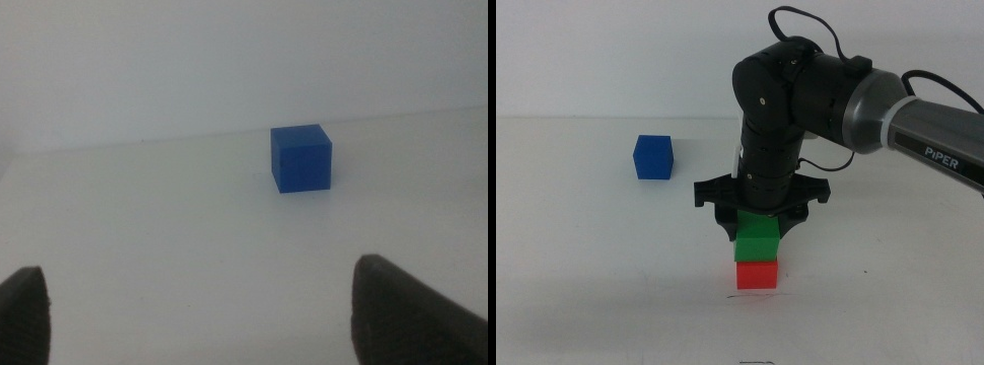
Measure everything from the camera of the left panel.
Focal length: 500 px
how far do I still have to push forward to be even with the blue cube @ (299, 158)
34.7 cm
Looking at the gripper, is the blue cube @ (299, 158) off to its left or its right?
Right
